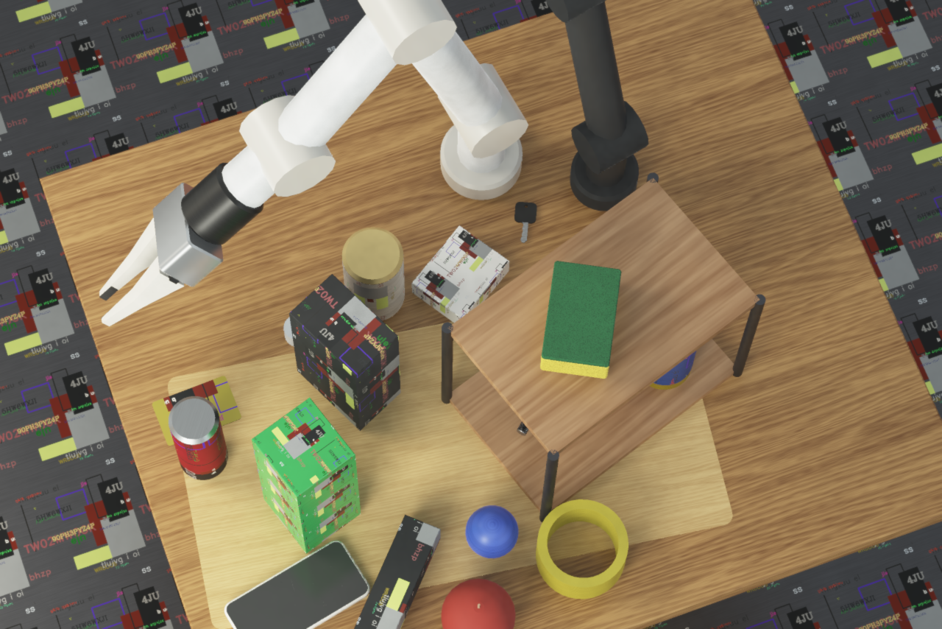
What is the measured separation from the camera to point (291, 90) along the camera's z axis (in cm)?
385.9

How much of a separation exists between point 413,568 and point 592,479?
0.223 metres

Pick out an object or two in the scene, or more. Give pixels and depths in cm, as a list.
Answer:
- box (346,351): 274.7 cm

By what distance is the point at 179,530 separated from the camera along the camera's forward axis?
112.78 inches

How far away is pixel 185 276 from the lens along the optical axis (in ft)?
9.017

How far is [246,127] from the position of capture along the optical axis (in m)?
2.688

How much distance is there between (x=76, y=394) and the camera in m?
3.690

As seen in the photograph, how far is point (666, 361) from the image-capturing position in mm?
2703

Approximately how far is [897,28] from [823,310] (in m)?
1.056

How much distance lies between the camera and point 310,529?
2.790 metres

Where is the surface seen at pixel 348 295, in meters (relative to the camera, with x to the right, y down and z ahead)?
(-0.128, -0.020, 2.769)

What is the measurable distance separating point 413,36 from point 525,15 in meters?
1.385

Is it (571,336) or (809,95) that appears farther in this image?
(809,95)

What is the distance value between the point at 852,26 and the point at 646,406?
1.185 metres

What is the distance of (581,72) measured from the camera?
9.181 ft

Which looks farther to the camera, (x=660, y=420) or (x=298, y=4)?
(x=298, y=4)

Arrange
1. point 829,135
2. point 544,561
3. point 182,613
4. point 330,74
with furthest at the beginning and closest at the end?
1. point 829,135
2. point 182,613
3. point 544,561
4. point 330,74

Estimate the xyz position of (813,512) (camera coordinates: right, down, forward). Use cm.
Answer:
(37.1, 21.5, 288.0)
